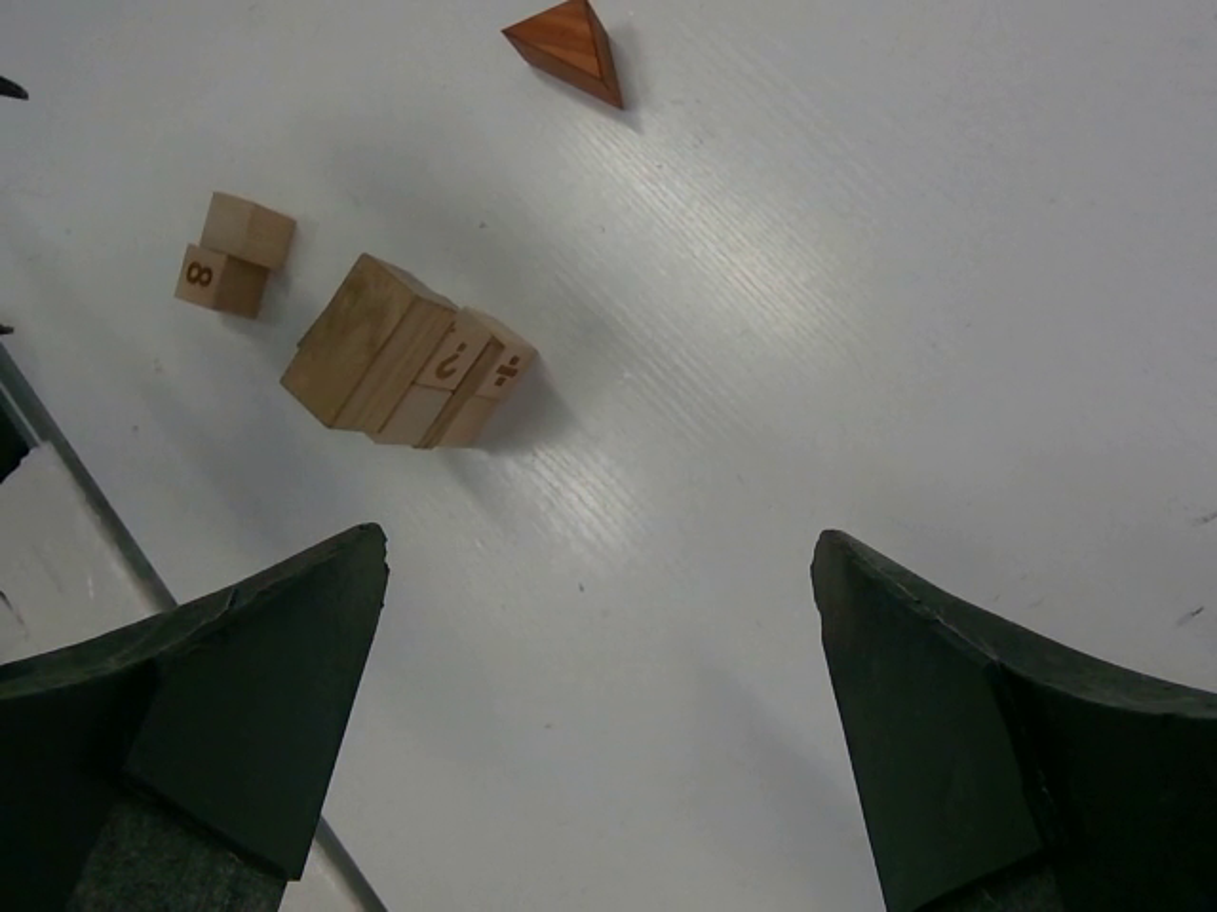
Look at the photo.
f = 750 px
Suppose the robot wants the wood block tower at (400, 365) to leave its view as fast as possible. Should it rotate the camera left or right?
a) left
b) right
b) right

Cropping in from just one edge, from which edge, top or bottom, would the wood block tower survive longer than the small reddish-brown triangular block at (563, 42)?
a) top
b) bottom
a) top

Which of the wood block tower or the small reddish-brown triangular block at (563, 42) sits with a smaller gap to the image's upper border?
a) the wood block tower
b) the small reddish-brown triangular block
b) the small reddish-brown triangular block

